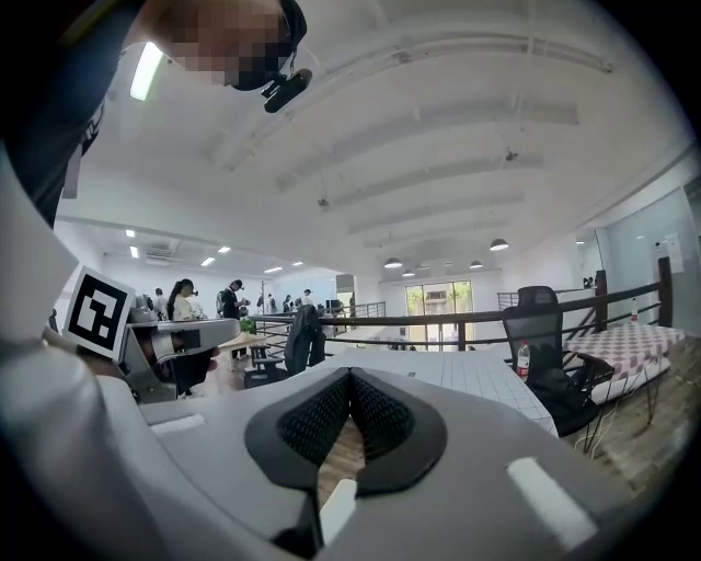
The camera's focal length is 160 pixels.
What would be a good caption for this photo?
A gripper's view of a bright white upstairs workspace with tables, office chairs and people in the background.

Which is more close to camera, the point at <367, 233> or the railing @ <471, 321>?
the railing @ <471, 321>

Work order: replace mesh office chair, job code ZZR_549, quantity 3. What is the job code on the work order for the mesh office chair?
The job code is ZZR_549.

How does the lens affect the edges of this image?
The wide fisheye lens curves the scene and leaves the corners dark.

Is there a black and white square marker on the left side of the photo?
Yes, a black and white square marker is on the left.

